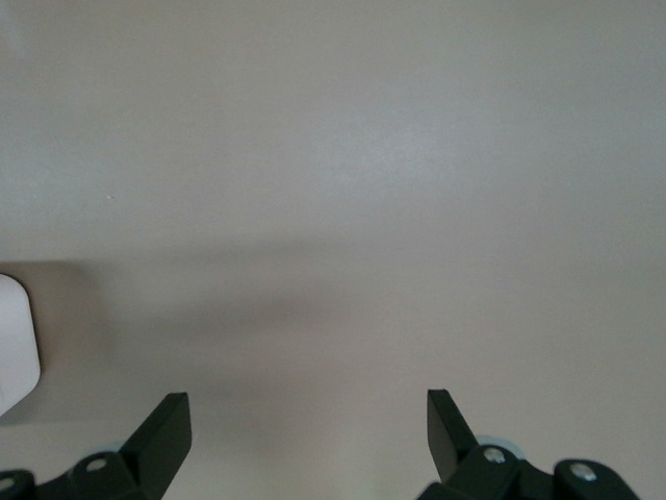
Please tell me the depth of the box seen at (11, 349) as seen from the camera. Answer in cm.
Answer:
53.8
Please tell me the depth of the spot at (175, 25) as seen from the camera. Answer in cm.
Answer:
54.5
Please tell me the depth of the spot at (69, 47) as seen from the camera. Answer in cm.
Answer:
54.5
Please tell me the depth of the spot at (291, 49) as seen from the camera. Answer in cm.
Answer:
55.3
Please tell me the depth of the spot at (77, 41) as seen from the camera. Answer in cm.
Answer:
54.5
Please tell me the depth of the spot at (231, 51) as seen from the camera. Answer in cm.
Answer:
55.2
